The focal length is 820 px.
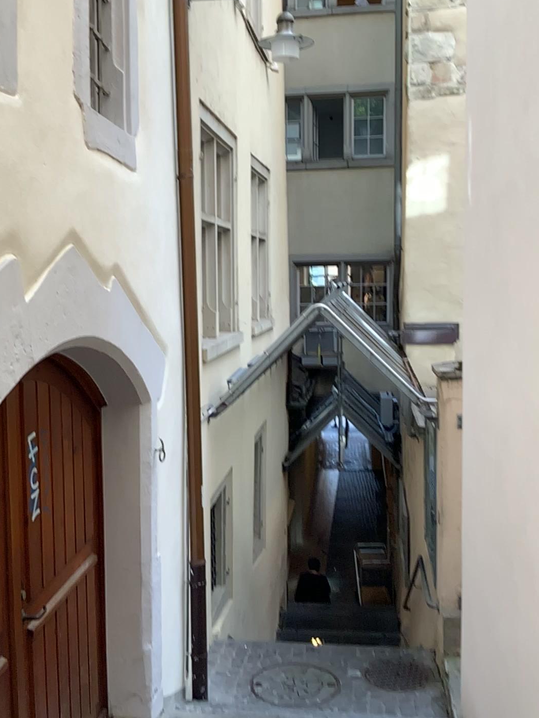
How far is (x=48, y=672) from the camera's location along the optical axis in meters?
3.67

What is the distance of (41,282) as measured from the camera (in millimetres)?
2813

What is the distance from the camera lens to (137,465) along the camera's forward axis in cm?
440

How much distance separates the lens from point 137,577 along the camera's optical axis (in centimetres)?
446

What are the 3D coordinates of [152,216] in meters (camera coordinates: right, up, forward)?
(-0.66, 0.79, 4.55)

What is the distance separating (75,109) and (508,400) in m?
2.03

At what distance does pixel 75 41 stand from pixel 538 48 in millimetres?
1677

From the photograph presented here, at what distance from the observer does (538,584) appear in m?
2.69

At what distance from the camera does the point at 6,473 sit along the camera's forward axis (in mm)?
3158

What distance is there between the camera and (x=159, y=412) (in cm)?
453

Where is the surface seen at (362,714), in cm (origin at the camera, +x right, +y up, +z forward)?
(53, -203, 472)

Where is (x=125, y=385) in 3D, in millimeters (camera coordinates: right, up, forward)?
(-728, -134, 4118)

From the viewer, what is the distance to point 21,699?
3357 millimetres

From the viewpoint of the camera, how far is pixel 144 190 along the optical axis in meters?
4.36

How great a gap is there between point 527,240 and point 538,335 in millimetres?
386
